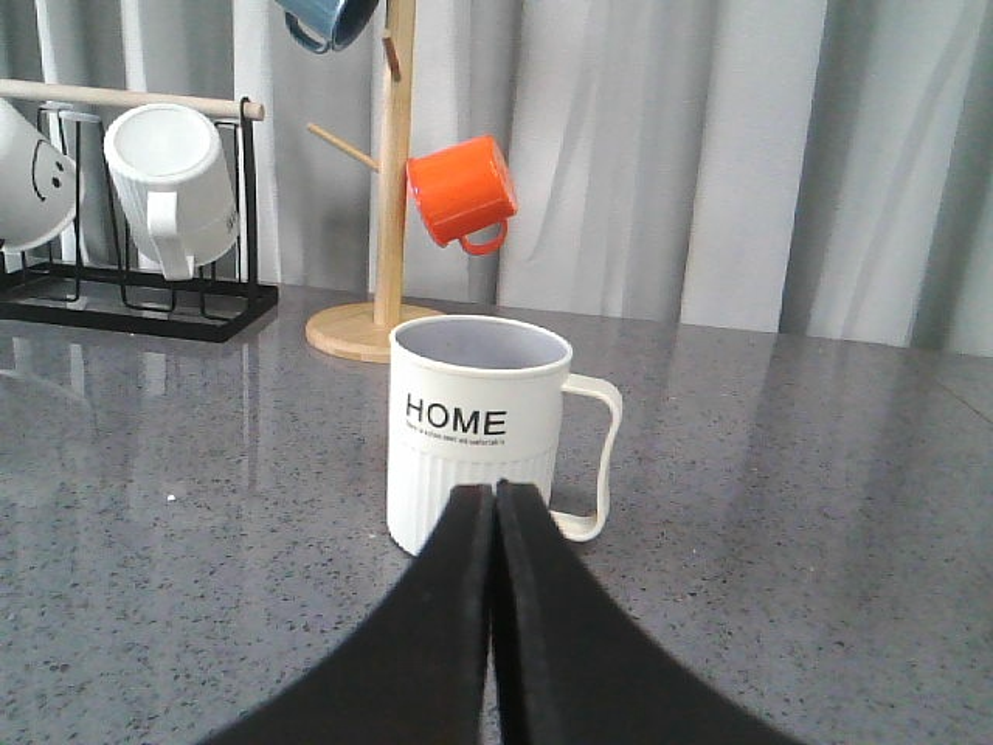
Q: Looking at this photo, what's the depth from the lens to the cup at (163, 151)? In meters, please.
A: approximately 0.542 m
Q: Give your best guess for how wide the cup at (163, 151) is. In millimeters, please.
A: approximately 76 mm
